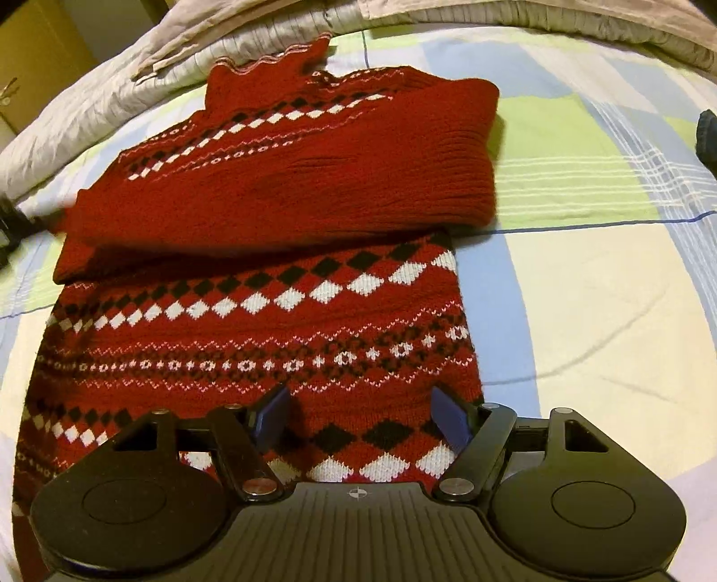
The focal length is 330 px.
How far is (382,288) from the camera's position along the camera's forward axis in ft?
0.612

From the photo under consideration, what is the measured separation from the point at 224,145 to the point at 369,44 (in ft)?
0.831

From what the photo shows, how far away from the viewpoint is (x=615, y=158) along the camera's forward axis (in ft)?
0.671

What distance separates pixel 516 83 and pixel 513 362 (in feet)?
0.980

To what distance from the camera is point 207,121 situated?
0.339m

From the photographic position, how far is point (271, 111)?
30.6 cm

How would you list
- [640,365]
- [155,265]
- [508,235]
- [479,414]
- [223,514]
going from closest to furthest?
1. [223,514]
2. [479,414]
3. [640,365]
4. [508,235]
5. [155,265]

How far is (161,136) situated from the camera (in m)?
0.349

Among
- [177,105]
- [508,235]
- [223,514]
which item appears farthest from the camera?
[177,105]

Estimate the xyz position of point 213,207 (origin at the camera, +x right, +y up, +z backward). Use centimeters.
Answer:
(-11.6, 8.2, -24.1)

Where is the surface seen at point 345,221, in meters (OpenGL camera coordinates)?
(-0.009, 0.056, -0.203)

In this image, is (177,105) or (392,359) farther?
(177,105)

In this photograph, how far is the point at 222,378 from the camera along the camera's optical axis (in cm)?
18.3

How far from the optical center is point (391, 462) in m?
0.142

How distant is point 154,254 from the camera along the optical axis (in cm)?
23.5

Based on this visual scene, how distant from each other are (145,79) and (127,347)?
52.9 centimetres

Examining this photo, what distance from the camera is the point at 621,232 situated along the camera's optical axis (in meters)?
0.176

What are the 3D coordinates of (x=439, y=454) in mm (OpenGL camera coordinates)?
(35, -64, -140)

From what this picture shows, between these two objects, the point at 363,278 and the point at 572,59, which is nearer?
the point at 363,278

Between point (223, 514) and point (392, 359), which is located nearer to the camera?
point (223, 514)

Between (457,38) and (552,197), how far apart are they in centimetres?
32.3

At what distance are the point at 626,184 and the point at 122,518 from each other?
32.3cm

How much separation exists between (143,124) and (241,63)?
0.195 metres
